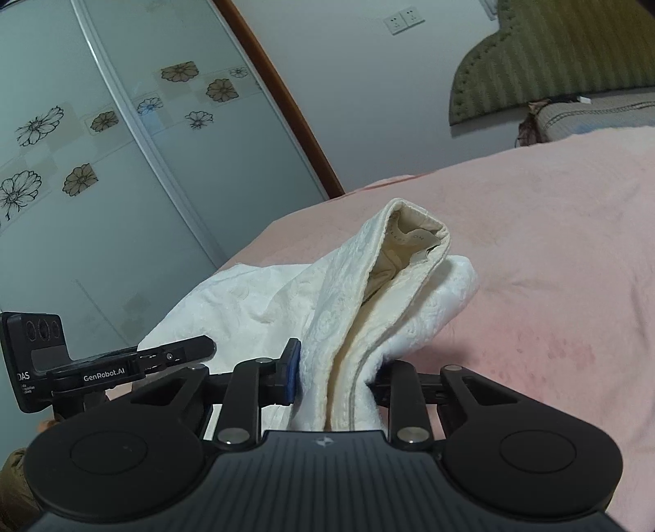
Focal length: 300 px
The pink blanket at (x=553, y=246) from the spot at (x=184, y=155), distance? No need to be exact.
50 inches
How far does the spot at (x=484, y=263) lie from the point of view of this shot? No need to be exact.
12 inches
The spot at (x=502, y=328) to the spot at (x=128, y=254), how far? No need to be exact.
42 inches
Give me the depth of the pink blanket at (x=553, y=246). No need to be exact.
11 inches
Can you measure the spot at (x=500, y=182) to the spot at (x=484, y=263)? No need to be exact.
9 inches
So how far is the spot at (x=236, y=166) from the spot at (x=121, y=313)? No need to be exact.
32 inches
